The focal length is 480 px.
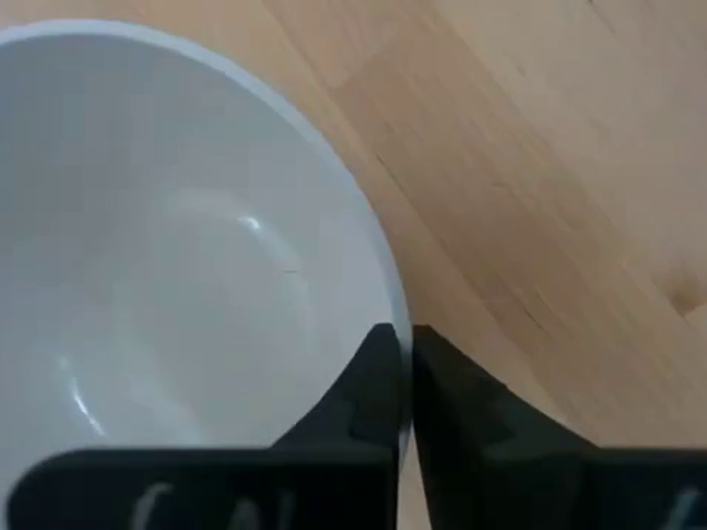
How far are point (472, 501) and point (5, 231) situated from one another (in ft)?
0.481

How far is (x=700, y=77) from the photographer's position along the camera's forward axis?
137 mm

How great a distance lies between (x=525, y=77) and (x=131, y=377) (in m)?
0.161

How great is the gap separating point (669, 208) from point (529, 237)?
0.136 feet

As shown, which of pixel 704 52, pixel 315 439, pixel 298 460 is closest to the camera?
pixel 298 460

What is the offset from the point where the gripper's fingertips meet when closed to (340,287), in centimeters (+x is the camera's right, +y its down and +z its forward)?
(-1.6, -1.2, 2.0)

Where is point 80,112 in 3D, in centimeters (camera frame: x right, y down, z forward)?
(-7.2, -4.0, 12.6)

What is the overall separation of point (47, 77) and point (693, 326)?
19.1cm

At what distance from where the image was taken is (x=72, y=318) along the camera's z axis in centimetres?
15.1

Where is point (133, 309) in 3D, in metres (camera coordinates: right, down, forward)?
(-0.070, 0.014, 0.152)

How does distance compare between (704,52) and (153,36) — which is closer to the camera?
(153,36)

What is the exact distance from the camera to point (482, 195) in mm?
160

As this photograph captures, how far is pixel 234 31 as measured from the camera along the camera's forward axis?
0.192 m

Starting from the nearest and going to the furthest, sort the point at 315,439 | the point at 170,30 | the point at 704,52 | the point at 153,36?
the point at 315,439 → the point at 153,36 → the point at 704,52 → the point at 170,30

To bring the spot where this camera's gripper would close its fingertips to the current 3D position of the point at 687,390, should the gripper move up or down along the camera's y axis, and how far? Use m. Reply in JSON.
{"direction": "down", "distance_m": 0.020}

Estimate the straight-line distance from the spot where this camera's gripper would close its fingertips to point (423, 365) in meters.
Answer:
0.025

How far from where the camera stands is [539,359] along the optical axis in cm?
15.6

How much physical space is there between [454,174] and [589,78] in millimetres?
51

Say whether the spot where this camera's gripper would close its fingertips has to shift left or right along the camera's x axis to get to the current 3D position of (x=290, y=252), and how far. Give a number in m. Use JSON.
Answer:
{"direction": "left", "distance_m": 0.031}

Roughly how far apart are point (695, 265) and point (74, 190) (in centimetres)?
18.7

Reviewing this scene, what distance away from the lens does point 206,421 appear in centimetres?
14.9

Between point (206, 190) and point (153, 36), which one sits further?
point (206, 190)

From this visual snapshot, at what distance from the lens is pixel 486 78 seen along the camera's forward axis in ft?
0.520

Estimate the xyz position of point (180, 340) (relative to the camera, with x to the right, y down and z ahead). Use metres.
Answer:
(-0.054, 0.024, 0.150)

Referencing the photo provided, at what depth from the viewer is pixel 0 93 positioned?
0.120m

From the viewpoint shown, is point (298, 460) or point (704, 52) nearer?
point (298, 460)

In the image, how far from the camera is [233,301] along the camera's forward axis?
14.6cm
